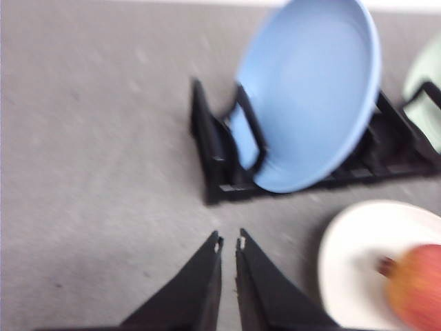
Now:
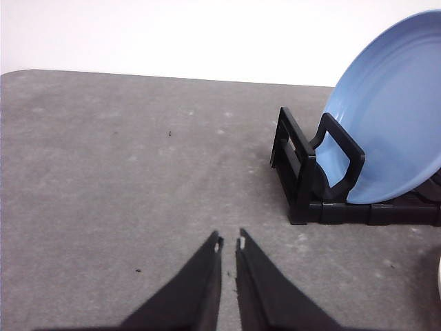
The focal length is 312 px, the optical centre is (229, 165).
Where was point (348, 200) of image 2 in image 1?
[256, 183]
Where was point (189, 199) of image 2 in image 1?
[104, 191]
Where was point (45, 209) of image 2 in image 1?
out of view
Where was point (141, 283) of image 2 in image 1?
[64, 300]
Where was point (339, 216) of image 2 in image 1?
[249, 196]
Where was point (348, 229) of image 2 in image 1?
[257, 206]
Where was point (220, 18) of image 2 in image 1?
out of view
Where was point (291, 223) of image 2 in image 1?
[206, 206]
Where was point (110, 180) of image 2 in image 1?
[12, 175]
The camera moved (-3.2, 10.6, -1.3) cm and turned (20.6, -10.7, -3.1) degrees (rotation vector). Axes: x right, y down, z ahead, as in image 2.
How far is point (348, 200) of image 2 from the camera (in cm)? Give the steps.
Same point in image 1: (256, 183)
Lens distortion: small
Without the rotation = (256, 183) rotated by (-20.6, 10.7, 3.1) degrees = (318, 310)
Parallax in y = 310 - 200 = 110 px
Pixels from centre = 310 - 165 = 145 px
Depth = (focal length · move down - pixels from centre · move ahead) / parallax = (312 · 10.6 - 145 · (-1.3)) / 110 = (3307.2 - (-188.5)) / 110 = 3495.7 / 110 = 31.8 cm
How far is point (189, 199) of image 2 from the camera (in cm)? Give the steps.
Same point in image 1: (104, 191)
Lens distortion: small
Without the rotation = (104, 191) rotated by (-20.6, 10.7, 3.1) degrees = (155, 302)
Parallax in y = 302 - 199 = 103 px
Pixels from centre = 302 - 165 = 137 px
Depth = (focal length · move down - pixels from centre · move ahead) / parallax = (312 · 10.6 - 137 · (-1.3)) / 103 = (3307.2 - (-178.1)) / 103 = 3485.3 / 103 = 33.8 cm
